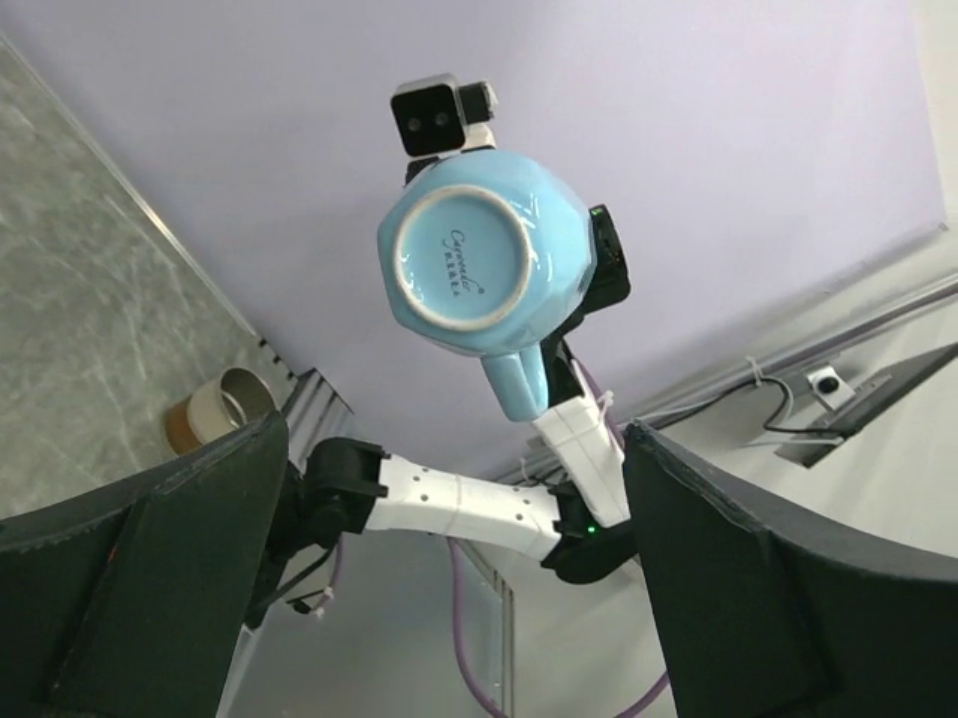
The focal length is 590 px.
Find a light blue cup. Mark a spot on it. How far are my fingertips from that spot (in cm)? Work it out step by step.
Where the fingertips would meet: at (453, 432), depth ≈ 14.9 cm
Light blue cup: at (487, 255), depth ≈ 18.8 cm
Ahead = object depth - fingertip depth = 18.8 - 14.9 = 3.9 cm
Right of the fingertips ≈ 0.9 cm
Down from the fingertips ≈ -5.2 cm
Straight-line distance = sqrt(ahead^2 + right^2 + down^2) = sqrt(3.9^2 + 0.9^2 + (-5.2)^2) = 6.6 cm
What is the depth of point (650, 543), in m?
0.124
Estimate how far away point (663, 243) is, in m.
0.780
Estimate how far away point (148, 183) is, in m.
0.727
